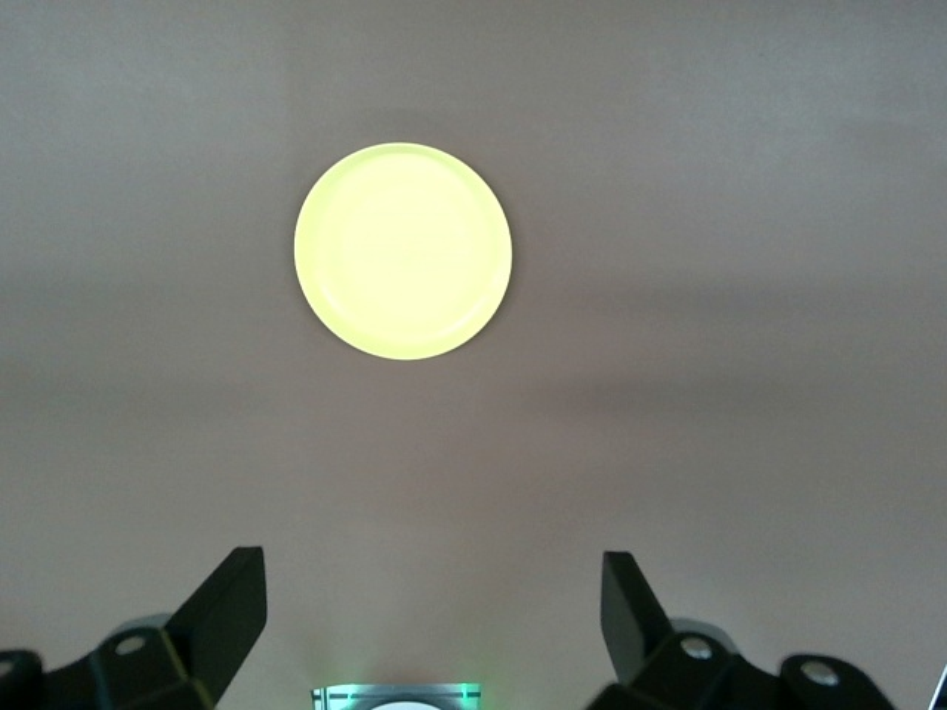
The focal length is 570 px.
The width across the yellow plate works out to 19 cm.
